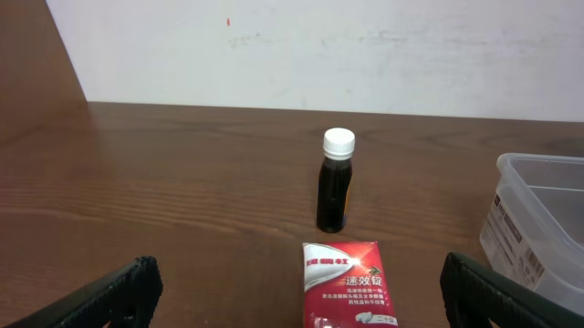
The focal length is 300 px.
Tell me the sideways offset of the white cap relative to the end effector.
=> 43 mm to the right.
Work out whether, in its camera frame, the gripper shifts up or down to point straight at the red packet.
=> Down.
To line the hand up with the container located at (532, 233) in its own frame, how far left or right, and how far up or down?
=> 186 mm to the right; 77 mm down.
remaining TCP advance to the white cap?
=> 193 mm.
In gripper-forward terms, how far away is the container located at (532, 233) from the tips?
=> 111 mm.
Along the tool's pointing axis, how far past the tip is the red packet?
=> 87 mm.
